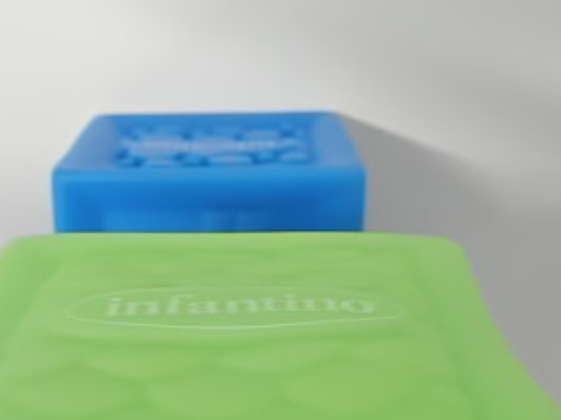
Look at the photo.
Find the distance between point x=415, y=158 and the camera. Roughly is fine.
It's 8 in away.
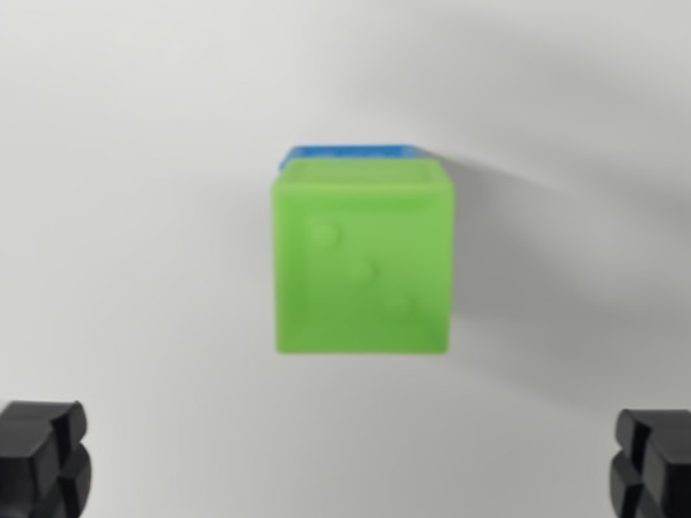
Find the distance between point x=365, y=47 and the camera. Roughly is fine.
It's 11 in away.
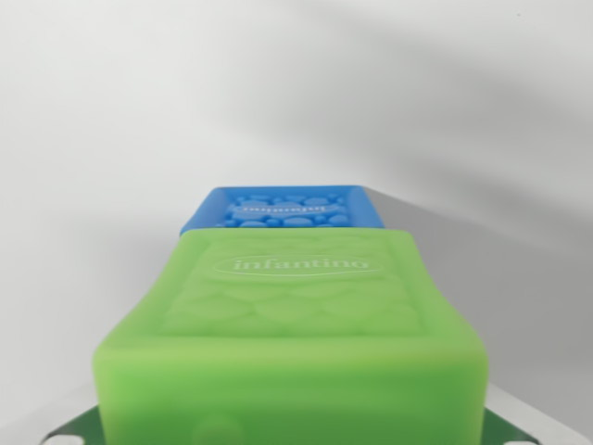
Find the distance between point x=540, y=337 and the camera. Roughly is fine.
It's 7 in away.
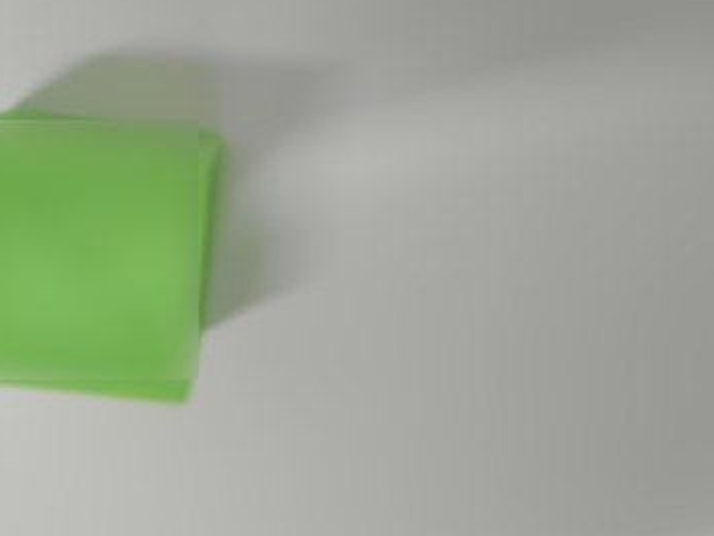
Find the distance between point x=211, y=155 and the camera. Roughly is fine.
It's 9 in away.
